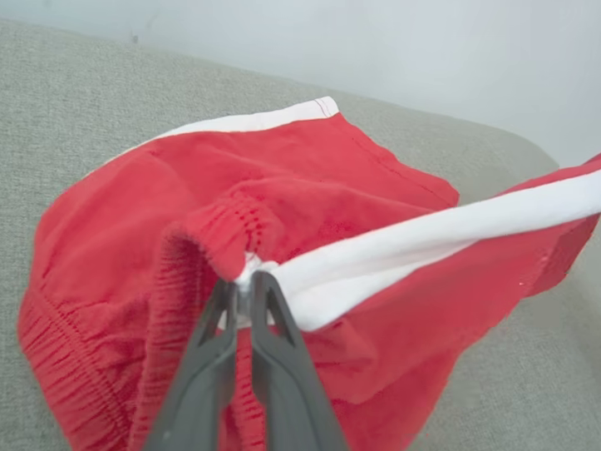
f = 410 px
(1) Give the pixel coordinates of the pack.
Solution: no pack visible
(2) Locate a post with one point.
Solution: not in view
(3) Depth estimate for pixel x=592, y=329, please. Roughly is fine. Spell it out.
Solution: thirty-six centimetres
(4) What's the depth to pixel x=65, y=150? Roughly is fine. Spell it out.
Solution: nineteen centimetres
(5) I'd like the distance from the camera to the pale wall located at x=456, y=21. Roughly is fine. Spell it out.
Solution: fifty-eight centimetres
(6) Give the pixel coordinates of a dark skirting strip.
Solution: no dark skirting strip in this image
